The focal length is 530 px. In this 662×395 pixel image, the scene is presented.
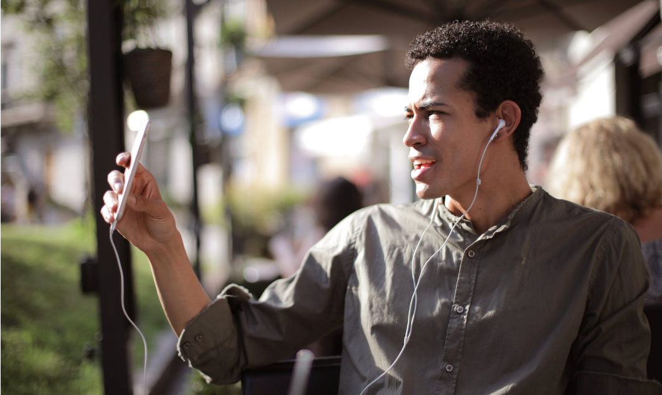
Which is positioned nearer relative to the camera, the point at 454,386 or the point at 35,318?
the point at 454,386

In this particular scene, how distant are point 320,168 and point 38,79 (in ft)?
77.6

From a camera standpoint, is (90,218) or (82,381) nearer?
(82,381)

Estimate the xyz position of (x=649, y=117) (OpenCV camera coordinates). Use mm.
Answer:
(3531, -890, 5883)

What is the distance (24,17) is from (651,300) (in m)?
2.94

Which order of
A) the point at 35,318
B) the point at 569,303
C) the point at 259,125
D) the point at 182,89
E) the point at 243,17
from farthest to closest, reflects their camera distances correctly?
the point at 259,125
the point at 243,17
the point at 182,89
the point at 35,318
the point at 569,303

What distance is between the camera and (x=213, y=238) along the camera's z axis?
39.4ft

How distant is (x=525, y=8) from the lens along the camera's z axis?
179 inches

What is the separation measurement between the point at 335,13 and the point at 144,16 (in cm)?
249

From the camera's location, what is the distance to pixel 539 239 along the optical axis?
1.57 meters

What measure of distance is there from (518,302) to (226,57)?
6.31 metres

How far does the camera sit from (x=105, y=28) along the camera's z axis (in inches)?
78.9

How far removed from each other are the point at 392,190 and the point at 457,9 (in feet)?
33.2

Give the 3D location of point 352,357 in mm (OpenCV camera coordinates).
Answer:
(69, 510, 1688)

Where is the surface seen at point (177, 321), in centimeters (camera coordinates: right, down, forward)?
(-48, 39, 166)

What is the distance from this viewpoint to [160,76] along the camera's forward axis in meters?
2.34

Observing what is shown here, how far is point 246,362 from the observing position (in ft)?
5.77

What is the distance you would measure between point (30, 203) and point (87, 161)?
0.44 metres

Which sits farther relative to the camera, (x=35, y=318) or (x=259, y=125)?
(x=259, y=125)

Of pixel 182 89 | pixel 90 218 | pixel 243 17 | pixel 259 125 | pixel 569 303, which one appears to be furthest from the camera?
pixel 259 125

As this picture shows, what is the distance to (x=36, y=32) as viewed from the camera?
102 inches

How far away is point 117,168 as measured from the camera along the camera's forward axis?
2.05 meters

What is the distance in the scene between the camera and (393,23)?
4.77 metres
